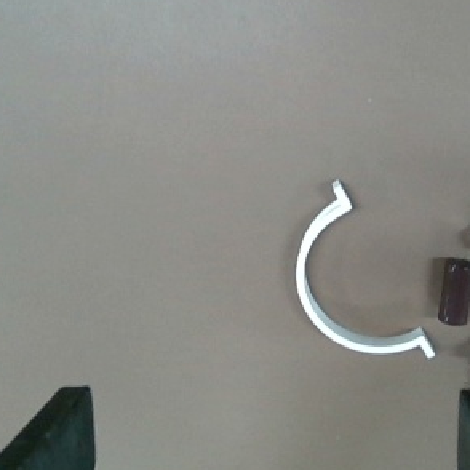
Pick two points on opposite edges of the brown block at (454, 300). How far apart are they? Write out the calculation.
True size ~ 6.6 cm
Edges: (452, 325), (460, 259)
Size in pixels = sqrt((460 - 452)**2 + (325 - 259)**2) = 66 px
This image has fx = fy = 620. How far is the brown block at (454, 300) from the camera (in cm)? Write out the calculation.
Distance = focal length * true size / size in pixels = 620 * 6.6 / 66 = 62.0 cm
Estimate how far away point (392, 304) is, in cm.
62.9
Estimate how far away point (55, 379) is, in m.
0.66
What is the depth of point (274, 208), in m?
0.61
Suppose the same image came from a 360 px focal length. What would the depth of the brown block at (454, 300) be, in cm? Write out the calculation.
Distance = focal length * true size / size in pixels = 360 * 6.6 / 66 = 36.0 cm
